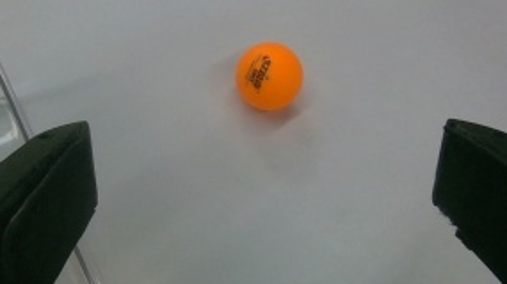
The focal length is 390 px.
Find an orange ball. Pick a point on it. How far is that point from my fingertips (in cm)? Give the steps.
Where the fingertips would meet: pixel (259, 139), depth: about 11.4 cm
Orange ball: pixel (269, 75), depth: about 21.1 cm
Forward = object depth - fingertip depth = 21.1 - 11.4 = 9.7 cm
Right of the fingertips: about 1.4 cm
Down from the fingertips: about -2.8 cm
Total distance = sqrt(forward^2 + right^2 + down^2) = sqrt(9.7^2 + 1.4^2 + (-2.8)^2) = 10.2 cm
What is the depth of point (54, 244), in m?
0.075
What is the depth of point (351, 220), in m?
0.207
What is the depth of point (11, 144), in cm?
20.8
